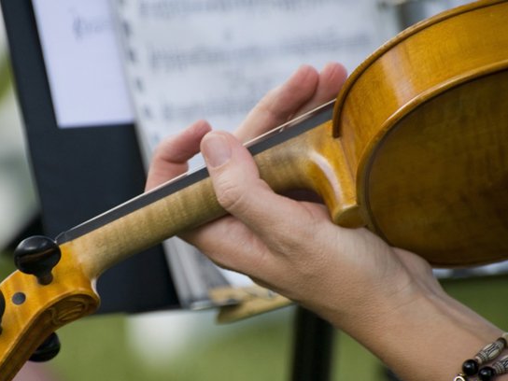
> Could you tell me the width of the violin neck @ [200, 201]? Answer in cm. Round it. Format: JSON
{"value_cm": 2}
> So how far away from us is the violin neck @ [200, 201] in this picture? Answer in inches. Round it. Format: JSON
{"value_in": 26}
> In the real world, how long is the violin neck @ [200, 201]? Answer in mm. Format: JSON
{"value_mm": 133}
